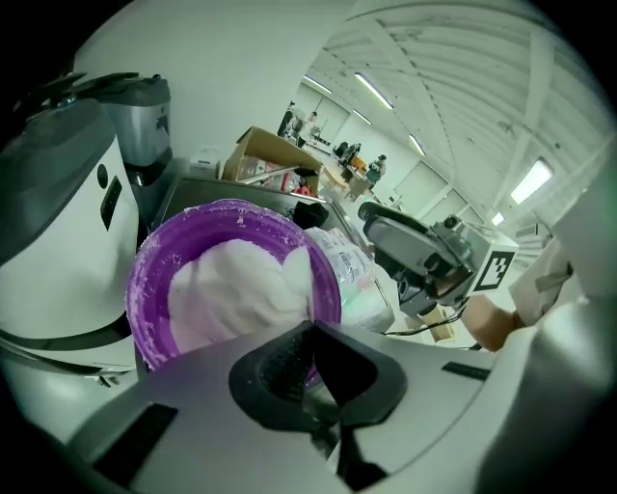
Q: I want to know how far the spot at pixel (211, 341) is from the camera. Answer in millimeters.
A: 119 mm.
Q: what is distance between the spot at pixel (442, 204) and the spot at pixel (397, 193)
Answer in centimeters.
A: 163.0 cm.
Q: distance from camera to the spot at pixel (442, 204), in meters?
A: 3.752 m.
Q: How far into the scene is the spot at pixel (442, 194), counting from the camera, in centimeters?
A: 367.9 cm.
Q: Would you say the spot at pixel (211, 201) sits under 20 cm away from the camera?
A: Nope.
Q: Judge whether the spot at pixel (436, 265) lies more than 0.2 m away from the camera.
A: Nope.
